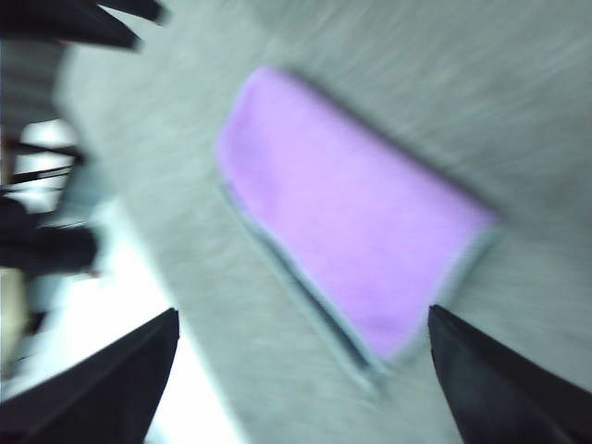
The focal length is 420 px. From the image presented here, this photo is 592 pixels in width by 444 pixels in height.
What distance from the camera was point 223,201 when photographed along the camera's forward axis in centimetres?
38.7

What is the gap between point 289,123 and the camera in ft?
1.007

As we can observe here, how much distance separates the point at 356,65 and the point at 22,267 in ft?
1.486

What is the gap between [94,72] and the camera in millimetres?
636

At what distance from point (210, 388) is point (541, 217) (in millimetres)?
293

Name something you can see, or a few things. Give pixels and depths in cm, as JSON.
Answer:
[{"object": "clothes", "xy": [352, 213], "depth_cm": 27.5}]

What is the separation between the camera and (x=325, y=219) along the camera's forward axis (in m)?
0.291

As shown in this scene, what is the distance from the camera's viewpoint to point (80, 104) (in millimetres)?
659

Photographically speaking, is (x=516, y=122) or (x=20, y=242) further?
(x=20, y=242)

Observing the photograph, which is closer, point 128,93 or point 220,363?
point 220,363

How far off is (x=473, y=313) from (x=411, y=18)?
0.622 ft

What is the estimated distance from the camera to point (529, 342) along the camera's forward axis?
0.686 ft

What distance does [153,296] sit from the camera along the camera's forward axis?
1.470 feet

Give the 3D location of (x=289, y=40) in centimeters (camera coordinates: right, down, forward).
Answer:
(-1.2, -15.1, 35.1)

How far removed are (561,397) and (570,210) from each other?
156 millimetres

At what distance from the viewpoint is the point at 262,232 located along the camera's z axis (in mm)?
336

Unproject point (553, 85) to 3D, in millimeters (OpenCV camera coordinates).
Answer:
(127, -69, 214)

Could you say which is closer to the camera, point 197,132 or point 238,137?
point 238,137
